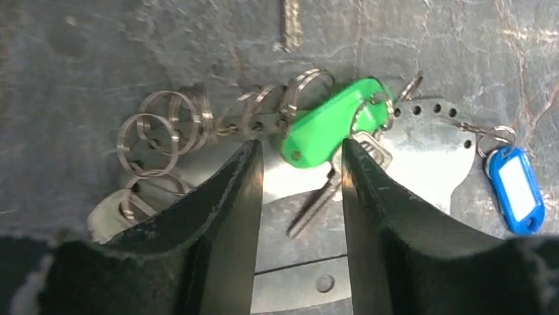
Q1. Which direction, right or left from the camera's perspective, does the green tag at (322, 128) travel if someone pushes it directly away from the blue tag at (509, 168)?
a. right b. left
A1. b

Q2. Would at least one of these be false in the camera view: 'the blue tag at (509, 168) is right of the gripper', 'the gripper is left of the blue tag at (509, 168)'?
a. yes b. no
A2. b

